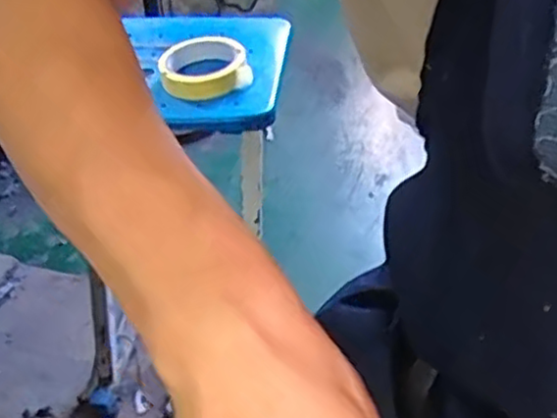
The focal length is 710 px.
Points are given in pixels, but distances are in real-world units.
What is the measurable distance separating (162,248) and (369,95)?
168.2 cm

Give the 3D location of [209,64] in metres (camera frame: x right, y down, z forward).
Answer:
(-0.077, -0.162, 0.794)

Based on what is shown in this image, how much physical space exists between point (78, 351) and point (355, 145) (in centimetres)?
90.2

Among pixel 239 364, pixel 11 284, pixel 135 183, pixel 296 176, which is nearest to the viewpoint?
pixel 239 364

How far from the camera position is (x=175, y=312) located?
0.26 metres

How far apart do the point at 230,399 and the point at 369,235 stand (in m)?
1.28

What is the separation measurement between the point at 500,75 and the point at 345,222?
1373 mm

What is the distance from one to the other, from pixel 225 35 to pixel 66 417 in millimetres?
612

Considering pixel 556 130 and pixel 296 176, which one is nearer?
pixel 556 130

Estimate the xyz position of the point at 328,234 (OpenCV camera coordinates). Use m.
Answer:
(0.108, 0.055, 1.569)

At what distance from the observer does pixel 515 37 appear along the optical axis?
249 mm

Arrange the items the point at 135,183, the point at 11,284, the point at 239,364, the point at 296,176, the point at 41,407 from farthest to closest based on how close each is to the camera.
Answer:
the point at 296,176, the point at 11,284, the point at 41,407, the point at 135,183, the point at 239,364

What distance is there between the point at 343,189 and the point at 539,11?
4.647ft

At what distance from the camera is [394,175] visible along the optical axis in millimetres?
1671

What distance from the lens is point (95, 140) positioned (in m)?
0.29

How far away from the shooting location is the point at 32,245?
153.9cm

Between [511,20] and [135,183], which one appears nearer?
[511,20]

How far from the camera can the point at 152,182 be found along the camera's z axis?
10.99 inches

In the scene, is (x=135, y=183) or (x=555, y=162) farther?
(x=135, y=183)

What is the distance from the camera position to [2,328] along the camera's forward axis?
3.940ft

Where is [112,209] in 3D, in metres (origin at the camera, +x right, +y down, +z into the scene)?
(-0.065, 0.000, 0.277)

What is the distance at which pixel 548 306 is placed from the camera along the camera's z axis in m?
0.29

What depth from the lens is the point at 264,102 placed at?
0.78m
